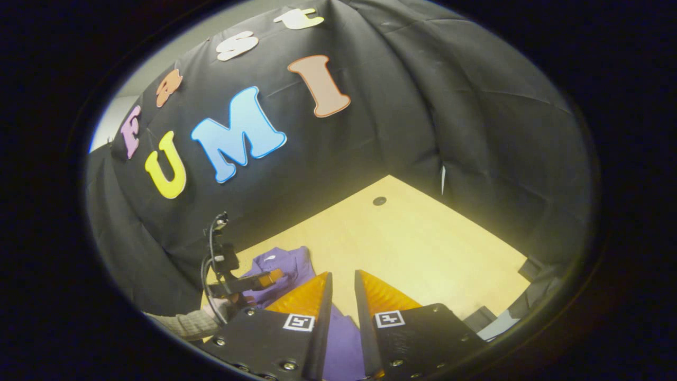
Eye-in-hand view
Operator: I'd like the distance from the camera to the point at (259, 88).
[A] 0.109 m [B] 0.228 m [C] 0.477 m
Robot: [C] 0.477 m
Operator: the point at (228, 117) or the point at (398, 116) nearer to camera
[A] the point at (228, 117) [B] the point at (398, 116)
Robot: [A] the point at (228, 117)
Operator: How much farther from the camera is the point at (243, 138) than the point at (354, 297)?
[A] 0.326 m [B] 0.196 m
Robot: [B] 0.196 m
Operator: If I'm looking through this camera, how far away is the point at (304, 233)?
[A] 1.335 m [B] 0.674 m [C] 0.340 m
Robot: [B] 0.674 m
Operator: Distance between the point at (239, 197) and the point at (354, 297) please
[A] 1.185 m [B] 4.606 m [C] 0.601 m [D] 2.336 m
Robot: [C] 0.601 m
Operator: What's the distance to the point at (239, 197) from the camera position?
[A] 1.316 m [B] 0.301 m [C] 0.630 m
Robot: [C] 0.630 m
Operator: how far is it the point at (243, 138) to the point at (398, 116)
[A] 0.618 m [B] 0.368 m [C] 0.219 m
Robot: [A] 0.618 m
